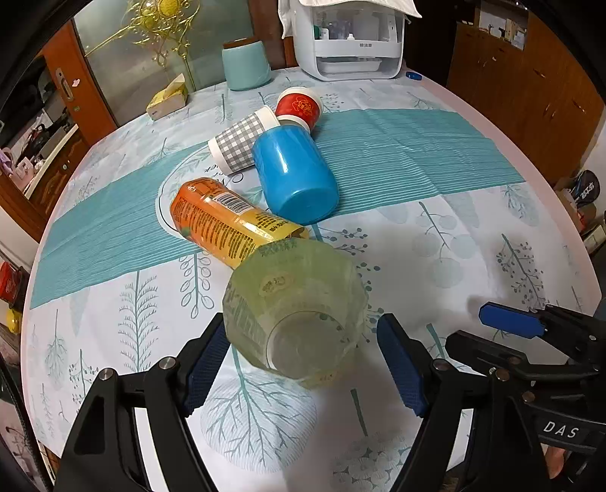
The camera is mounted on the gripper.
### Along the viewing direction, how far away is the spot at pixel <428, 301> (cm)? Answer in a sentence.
The depth is 18.3 cm.

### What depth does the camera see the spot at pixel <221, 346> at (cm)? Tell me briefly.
Approximately 10.1 cm.

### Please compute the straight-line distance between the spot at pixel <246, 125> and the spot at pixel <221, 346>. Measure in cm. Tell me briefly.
~23.6 cm

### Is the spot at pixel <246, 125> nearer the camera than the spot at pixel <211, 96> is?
Yes.

